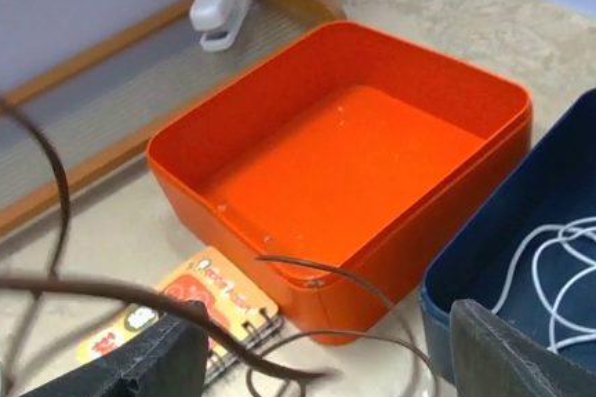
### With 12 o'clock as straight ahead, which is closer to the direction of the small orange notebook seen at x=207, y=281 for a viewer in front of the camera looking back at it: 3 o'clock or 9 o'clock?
3 o'clock.

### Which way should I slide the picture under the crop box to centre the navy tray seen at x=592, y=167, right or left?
Left.

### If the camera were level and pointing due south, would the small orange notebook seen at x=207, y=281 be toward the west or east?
East.

